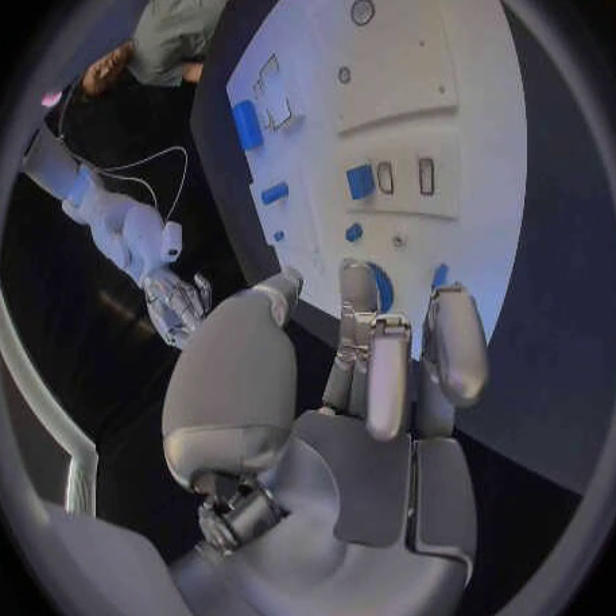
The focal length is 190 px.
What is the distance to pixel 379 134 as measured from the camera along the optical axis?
0.121 meters

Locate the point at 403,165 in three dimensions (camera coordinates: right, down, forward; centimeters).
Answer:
(7.8, -9.5, 12.0)

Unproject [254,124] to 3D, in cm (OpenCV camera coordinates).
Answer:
(-8.2, -21.9, 21.2)

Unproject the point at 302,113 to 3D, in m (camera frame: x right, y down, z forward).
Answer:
(-0.007, -0.176, 0.161)

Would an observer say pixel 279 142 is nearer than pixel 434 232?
No

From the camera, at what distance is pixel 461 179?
92 millimetres

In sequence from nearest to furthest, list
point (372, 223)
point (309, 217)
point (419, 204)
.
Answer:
point (419, 204), point (372, 223), point (309, 217)

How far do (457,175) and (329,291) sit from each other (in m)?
0.220

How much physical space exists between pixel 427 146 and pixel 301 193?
0.168 meters

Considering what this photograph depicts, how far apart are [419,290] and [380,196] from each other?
88 millimetres

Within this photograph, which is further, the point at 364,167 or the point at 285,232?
the point at 285,232

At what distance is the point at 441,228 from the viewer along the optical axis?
0.407ft

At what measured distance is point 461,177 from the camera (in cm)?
9.1

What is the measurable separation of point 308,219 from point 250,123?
0.494 ft

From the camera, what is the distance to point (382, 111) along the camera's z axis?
0.107m

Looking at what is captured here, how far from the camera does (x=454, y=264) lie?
12.8 centimetres

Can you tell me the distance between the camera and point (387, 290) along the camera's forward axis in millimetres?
191

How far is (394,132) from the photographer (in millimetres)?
112

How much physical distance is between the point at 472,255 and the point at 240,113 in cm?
31.7

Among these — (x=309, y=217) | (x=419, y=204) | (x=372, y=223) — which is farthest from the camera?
(x=309, y=217)

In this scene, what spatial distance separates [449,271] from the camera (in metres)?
0.136

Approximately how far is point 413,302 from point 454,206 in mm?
97

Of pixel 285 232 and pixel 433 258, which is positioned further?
pixel 285 232
